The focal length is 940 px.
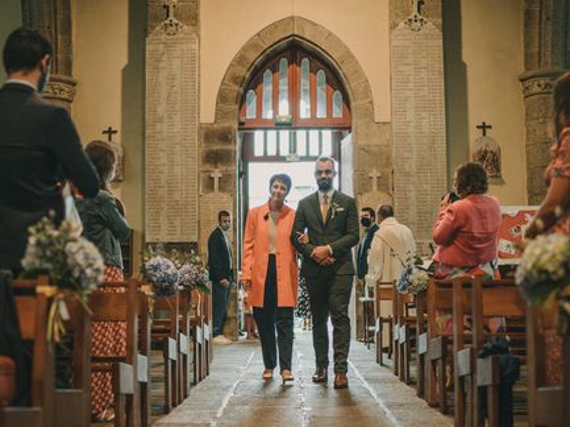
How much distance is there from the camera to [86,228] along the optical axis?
5349mm

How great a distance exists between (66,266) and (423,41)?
418 inches

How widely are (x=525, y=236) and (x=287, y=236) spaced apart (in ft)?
12.2

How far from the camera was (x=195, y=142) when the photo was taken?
12.8m

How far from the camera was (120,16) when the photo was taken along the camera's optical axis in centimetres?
1330

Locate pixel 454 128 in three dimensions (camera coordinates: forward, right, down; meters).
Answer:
(13.13, 2.37, -1.18)

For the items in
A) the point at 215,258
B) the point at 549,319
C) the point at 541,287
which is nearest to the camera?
the point at 541,287

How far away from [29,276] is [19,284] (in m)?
0.07

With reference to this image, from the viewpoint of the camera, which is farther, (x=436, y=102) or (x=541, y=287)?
(x=436, y=102)

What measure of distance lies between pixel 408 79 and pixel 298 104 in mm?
1644

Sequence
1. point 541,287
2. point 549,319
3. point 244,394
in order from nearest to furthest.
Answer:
point 541,287
point 549,319
point 244,394

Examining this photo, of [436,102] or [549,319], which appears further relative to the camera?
[436,102]

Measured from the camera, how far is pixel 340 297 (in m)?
6.73

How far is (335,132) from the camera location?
45.6 ft

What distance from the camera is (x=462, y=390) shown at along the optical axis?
495 centimetres

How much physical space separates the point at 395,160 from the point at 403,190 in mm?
432

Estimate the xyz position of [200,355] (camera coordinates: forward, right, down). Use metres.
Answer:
(7.55, -0.68, 1.14)

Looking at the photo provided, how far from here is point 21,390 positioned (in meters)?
3.14

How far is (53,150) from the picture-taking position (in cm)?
340

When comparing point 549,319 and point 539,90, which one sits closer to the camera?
point 549,319

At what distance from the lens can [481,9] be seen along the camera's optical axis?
13366 millimetres

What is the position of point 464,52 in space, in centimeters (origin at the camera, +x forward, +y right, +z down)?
(1331, 253, -227)

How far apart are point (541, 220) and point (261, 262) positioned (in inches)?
160
